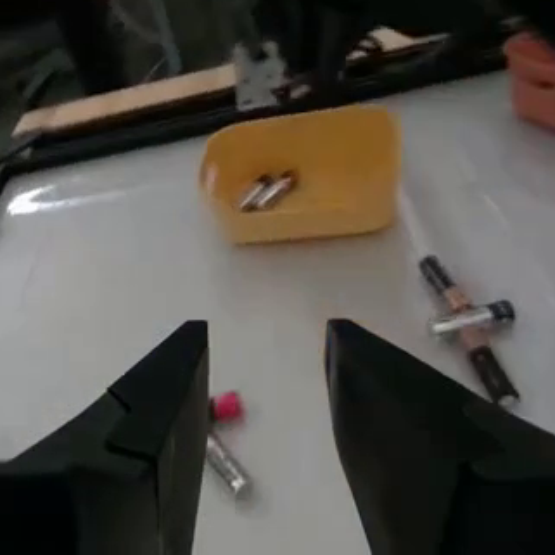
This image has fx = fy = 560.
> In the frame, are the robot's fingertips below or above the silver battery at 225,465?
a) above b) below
a)
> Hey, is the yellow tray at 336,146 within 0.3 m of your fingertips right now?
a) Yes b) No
b)
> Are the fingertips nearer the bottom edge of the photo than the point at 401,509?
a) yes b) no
b)
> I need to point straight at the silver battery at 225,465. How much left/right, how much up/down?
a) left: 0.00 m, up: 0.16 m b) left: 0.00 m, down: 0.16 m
b)
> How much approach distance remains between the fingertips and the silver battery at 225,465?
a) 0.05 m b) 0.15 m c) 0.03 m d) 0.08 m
b)
